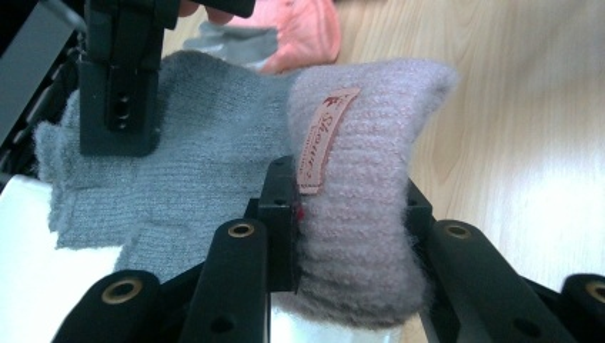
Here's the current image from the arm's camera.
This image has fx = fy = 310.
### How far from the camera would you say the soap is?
No soap in this image

